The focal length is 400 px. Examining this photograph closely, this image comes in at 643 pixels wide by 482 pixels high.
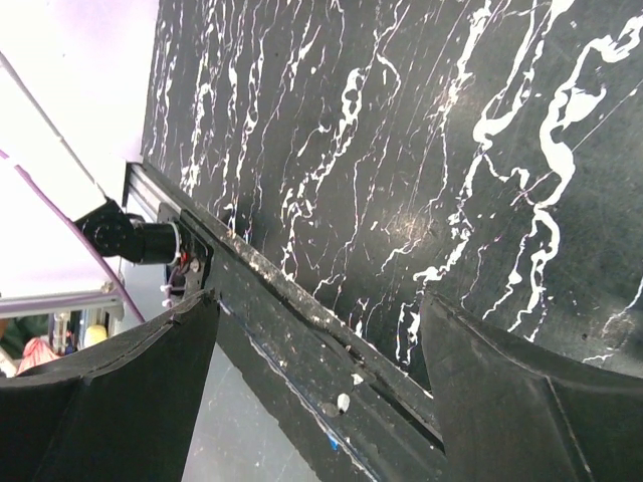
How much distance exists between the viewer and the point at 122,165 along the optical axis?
31.10 inches

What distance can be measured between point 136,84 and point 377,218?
2.141ft

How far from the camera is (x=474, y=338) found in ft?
0.31

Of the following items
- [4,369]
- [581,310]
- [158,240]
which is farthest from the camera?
[4,369]

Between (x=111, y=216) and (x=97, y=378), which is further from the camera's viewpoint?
(x=111, y=216)

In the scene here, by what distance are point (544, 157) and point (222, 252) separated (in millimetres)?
394

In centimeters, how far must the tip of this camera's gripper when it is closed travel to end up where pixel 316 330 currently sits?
23.0

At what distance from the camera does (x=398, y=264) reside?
0.29 metres

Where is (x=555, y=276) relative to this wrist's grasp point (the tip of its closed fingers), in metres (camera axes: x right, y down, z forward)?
(0.129, -0.002, 0.064)

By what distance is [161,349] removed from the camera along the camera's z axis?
0.10 m

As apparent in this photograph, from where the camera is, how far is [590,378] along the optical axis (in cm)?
6.8

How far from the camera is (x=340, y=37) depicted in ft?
1.11

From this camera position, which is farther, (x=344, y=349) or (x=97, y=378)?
(x=344, y=349)

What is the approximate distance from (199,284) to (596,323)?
0.47 m

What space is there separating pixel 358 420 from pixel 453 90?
0.27m

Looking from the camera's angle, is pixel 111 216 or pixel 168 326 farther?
pixel 111 216

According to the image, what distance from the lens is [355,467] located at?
0.33 m

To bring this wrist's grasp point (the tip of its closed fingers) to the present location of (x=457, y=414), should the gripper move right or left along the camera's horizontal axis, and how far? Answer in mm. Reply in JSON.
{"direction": "right", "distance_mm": 38}

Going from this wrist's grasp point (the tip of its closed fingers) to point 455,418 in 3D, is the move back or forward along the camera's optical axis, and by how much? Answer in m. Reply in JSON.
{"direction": "back", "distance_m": 0.042}

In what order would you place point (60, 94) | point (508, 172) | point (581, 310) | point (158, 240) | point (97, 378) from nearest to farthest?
point (97, 378), point (581, 310), point (508, 172), point (158, 240), point (60, 94)

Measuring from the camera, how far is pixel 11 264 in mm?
736

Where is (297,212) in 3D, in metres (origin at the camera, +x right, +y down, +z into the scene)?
(-0.023, -0.032, 0.384)

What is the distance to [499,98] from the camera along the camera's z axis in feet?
0.77

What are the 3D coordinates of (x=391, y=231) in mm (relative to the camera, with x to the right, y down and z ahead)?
(52, -10, 298)

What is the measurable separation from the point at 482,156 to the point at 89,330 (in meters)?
1.01

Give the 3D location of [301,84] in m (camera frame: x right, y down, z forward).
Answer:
(-0.019, -0.154, 0.378)

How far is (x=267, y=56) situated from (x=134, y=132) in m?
0.47
